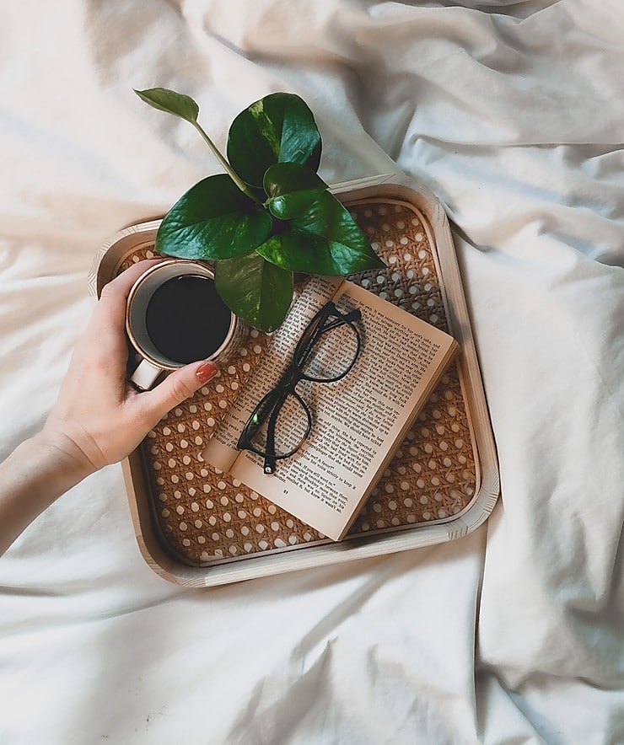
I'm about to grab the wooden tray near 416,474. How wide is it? 0.330 meters wide.
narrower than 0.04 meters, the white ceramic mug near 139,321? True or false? False.
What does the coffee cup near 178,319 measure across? The coffee cup near 178,319: about 0.089 meters.
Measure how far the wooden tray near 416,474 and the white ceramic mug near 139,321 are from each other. The distance is about 0.249 meters.
